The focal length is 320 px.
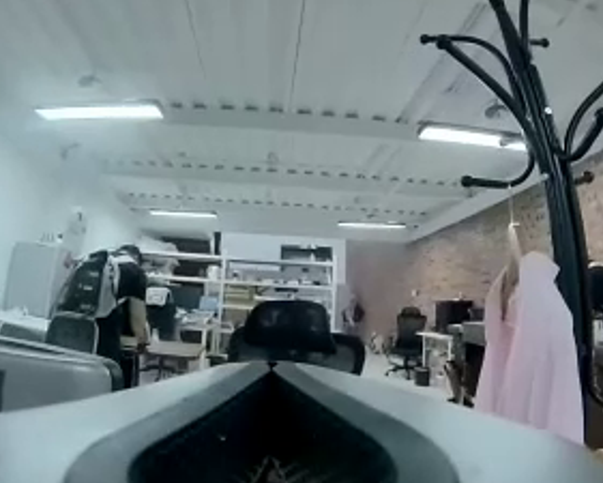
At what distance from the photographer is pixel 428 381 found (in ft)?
14.556

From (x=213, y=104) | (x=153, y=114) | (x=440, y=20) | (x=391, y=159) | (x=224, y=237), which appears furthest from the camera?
(x=224, y=237)

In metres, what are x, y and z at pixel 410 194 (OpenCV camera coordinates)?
(1.579, -0.664, 4.527)

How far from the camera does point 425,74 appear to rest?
2.299 metres

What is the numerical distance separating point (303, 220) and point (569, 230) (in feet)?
15.348

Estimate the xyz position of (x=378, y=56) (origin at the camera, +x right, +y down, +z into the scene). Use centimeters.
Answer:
(59.2, -135.8, 216.2)

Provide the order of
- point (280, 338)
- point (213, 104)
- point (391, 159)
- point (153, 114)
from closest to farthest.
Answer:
point (280, 338) < point (153, 114) < point (213, 104) < point (391, 159)

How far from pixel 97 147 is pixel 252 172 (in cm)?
212.8

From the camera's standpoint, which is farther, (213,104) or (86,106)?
(213,104)

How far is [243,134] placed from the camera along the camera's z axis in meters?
3.396

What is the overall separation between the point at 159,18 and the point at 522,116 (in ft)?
7.493

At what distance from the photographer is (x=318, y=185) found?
4.406 meters

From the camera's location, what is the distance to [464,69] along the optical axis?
221.0 centimetres

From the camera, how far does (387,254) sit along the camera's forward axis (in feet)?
17.857

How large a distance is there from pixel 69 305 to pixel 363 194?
153.55 inches

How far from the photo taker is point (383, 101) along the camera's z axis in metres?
2.721

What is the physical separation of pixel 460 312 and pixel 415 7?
3.740 meters

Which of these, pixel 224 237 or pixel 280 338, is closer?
pixel 280 338

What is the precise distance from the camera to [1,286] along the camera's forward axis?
2617 mm

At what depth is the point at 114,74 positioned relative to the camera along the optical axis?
90.34 inches

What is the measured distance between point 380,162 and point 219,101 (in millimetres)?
2142

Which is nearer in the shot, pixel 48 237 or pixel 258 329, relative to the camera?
pixel 258 329

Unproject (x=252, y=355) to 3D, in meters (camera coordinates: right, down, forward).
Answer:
(-0.179, 0.423, 1.165)
